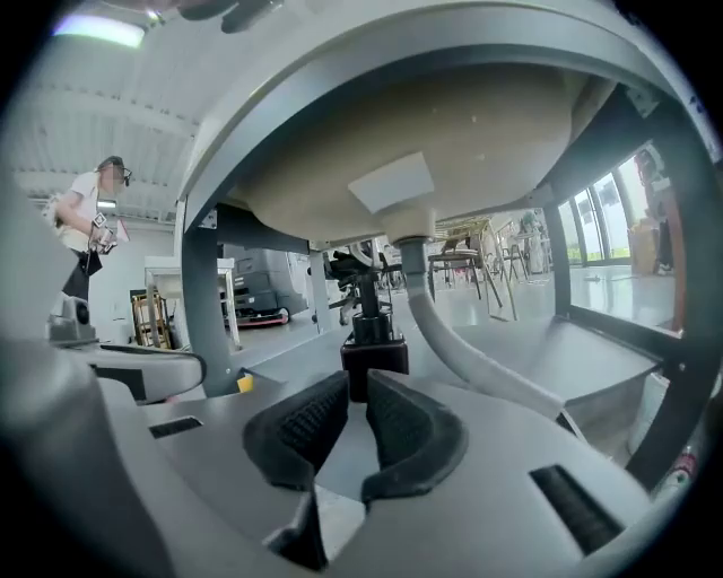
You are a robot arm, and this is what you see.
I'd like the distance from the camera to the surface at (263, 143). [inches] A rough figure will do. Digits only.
4
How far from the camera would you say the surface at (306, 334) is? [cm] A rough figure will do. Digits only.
45
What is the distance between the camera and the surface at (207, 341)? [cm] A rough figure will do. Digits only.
22
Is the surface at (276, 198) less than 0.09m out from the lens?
no
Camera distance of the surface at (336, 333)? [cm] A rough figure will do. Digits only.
49
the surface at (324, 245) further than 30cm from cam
yes
